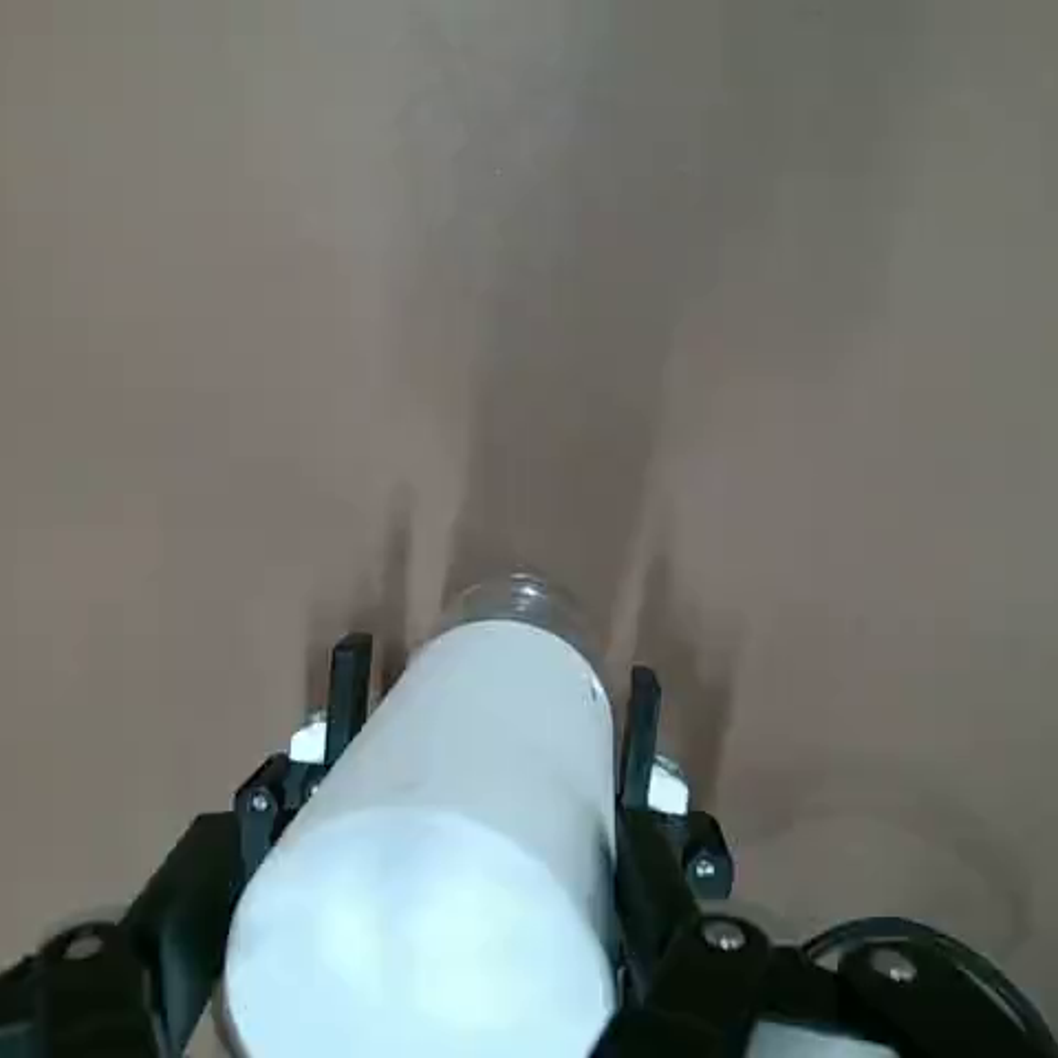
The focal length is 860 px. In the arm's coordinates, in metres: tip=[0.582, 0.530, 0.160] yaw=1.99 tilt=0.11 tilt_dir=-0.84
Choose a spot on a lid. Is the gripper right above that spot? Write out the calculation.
Lid: pixel (430, 862)
Going straight down, the gripper lands at: (432, 831)
Gap right in the picture ≈ 0.006 m
Gap up in the picture ≈ 0.016 m, after correcting for the viewing angle (in raw pixels, the point is below the landing spot)
Picture right, in the arm's axes = (cos(yaw), sin(yaw)) = (cos(1.99), sin(1.99)) = (-0.407, 0.913)
Picture up, in the arm's axes = (-sin(yaw), cos(yaw)) = (-0.913, -0.407)
Move = gap right × picture right + gap up × picture up = 0.006 × (-0.407, 0.913) + 0.016 × (-0.913, -0.407) = (-0.017, -0.001) m
New position = tip + move = (0.582, 0.530) + (-0.017, -0.001) = (0.565, 0.529) m
Distance to move = √((-0.017)² + (-0.001)²) = 0.017 m
Lined up (within 0.02 m)? 0.017 < 0.02, so yes
